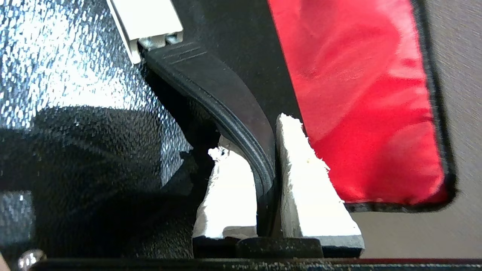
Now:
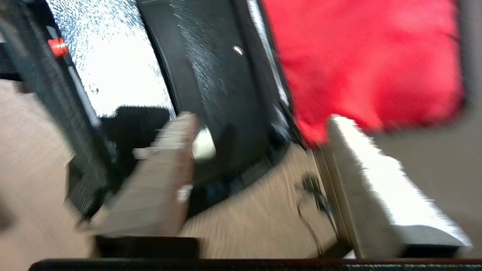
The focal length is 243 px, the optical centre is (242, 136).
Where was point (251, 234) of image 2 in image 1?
out of view
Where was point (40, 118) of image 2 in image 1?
out of view
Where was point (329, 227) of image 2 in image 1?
out of view
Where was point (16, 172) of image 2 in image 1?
out of view
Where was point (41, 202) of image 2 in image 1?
out of view
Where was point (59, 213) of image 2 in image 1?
out of view
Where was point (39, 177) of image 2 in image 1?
out of view
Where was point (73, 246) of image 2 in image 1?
out of view
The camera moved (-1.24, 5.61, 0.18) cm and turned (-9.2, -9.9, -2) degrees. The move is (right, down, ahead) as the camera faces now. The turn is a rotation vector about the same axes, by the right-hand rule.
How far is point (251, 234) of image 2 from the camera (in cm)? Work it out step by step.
In image 1: out of view, so can't triangulate
Depth ≈ 49.2 cm
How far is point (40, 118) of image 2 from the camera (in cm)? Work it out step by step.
In image 1: out of view, so can't triangulate
Depth ≈ 32.7 cm
